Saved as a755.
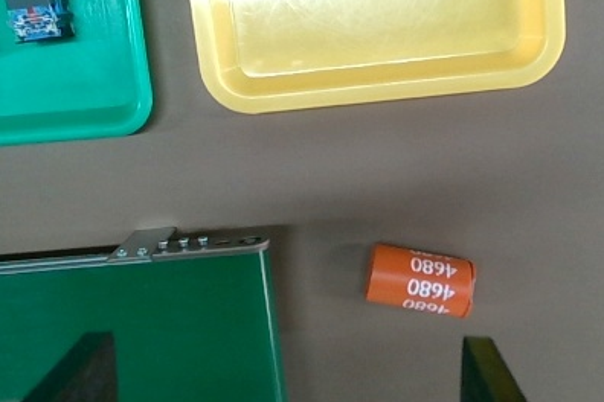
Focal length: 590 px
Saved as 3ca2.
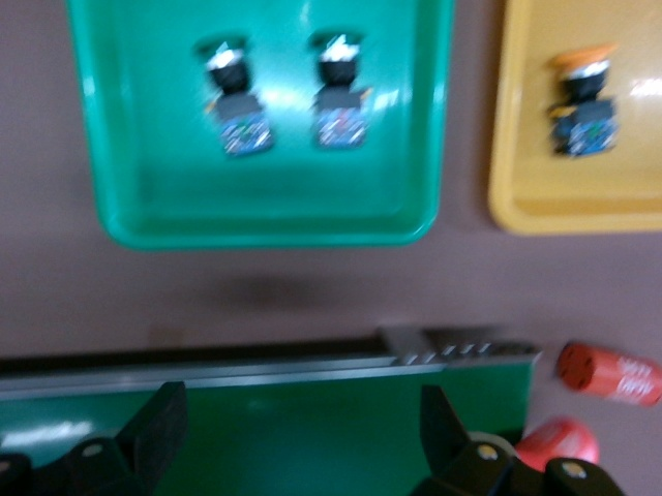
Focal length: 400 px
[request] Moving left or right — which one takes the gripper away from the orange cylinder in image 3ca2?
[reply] left
